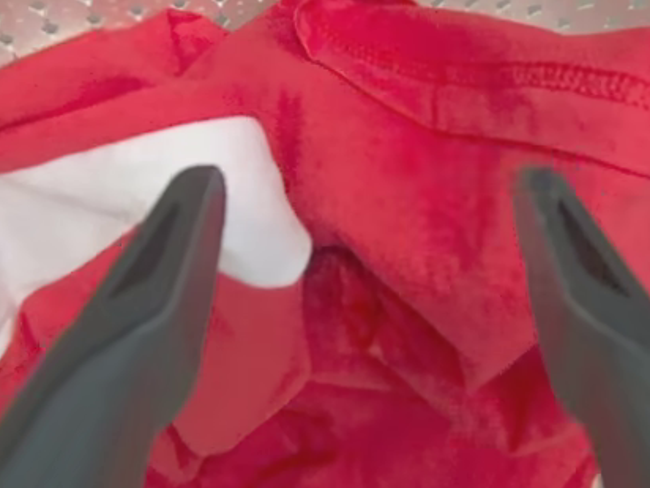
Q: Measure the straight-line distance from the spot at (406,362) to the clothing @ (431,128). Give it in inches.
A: around 2.3 in
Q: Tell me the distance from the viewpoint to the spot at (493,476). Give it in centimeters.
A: around 23.7 cm
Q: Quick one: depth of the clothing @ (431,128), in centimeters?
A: around 17.2 cm
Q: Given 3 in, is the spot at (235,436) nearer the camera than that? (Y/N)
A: N
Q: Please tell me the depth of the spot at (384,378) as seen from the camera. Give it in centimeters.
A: around 22.1 cm
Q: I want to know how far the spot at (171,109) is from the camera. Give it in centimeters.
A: around 15.9 cm
